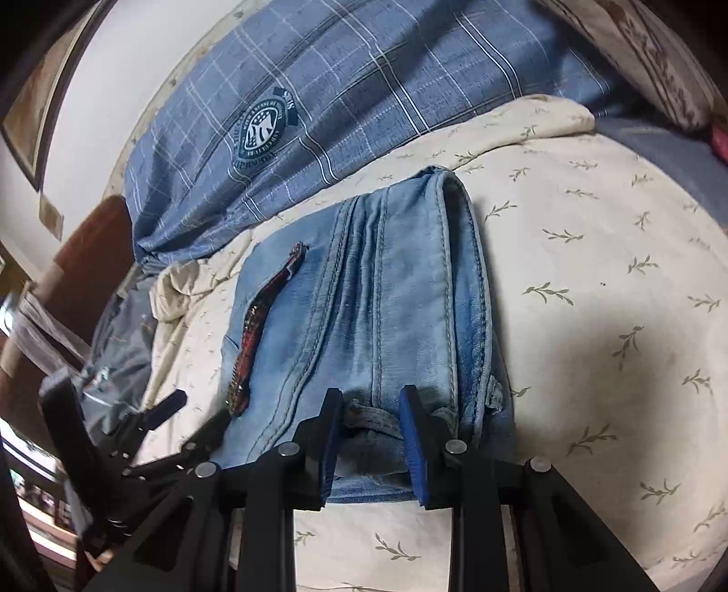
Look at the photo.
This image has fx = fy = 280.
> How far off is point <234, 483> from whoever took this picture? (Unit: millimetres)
64 mm, roughly.
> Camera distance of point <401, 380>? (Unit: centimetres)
12.1 cm, roughly.
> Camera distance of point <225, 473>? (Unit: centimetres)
About 6.7 cm from the camera.
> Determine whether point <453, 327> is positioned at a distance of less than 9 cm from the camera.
no
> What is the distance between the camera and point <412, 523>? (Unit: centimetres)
About 11.4 cm from the camera.
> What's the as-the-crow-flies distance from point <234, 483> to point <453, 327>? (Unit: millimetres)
approx 107 mm
